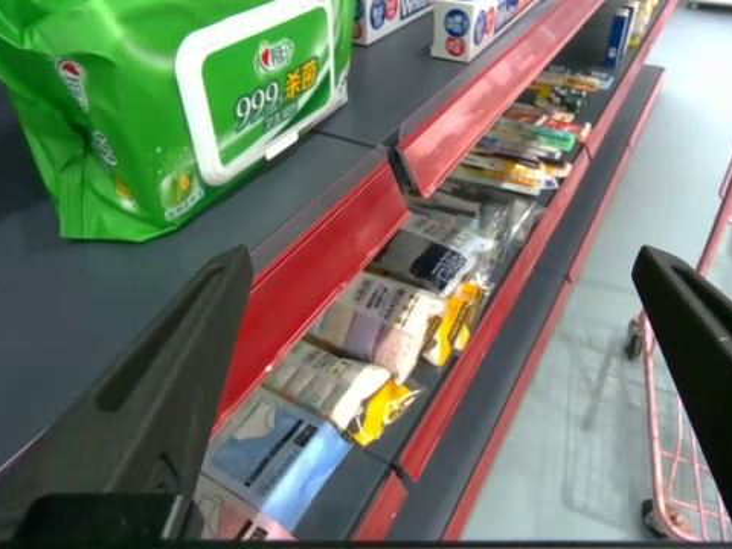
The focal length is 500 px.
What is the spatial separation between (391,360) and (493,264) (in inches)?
9.13

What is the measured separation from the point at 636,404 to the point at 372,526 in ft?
2.93

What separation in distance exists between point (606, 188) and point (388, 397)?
1.21 metres

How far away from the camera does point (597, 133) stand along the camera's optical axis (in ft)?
3.71

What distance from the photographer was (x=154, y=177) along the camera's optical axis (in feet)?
0.79

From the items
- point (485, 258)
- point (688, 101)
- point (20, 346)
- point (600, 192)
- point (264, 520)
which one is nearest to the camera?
point (20, 346)

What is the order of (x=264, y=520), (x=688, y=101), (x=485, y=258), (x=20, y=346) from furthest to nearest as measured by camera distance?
(x=688, y=101) > (x=485, y=258) > (x=264, y=520) > (x=20, y=346)

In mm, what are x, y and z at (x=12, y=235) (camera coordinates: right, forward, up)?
(-184, 278, 20)

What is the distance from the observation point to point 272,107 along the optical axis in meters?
0.27

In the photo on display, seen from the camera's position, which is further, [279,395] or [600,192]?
[600,192]

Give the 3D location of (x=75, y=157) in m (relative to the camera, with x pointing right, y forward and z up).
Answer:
(-0.133, 0.243, 0.054)

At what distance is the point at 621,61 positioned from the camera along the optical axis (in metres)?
1.34

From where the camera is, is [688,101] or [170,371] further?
[688,101]

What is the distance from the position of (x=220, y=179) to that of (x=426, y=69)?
212 millimetres

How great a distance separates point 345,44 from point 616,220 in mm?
1581

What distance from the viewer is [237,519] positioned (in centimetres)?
52.2

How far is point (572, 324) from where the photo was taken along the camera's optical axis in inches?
52.85

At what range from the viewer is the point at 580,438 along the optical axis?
1120 millimetres

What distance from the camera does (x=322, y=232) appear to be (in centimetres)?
26.5

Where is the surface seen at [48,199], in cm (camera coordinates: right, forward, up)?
(-18.0, 30.1, 4.3)

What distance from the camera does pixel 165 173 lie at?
0.24 metres

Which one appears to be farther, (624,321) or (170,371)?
(624,321)

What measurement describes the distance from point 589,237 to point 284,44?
1.32 m
